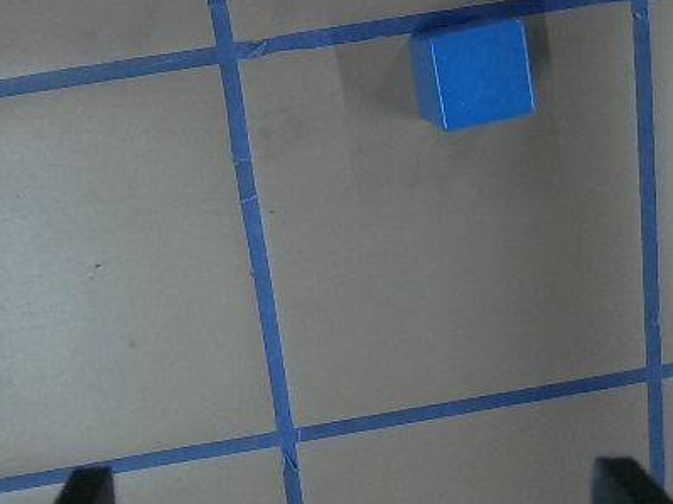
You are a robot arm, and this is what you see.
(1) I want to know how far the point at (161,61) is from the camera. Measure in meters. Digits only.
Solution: 0.420
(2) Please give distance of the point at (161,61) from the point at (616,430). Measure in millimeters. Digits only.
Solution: 368
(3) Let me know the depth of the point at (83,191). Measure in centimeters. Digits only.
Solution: 43.5
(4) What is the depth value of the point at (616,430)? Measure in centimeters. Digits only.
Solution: 52.3
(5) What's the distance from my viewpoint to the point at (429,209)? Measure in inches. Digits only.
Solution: 18.3
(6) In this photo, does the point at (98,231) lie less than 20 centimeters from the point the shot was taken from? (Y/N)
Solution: N
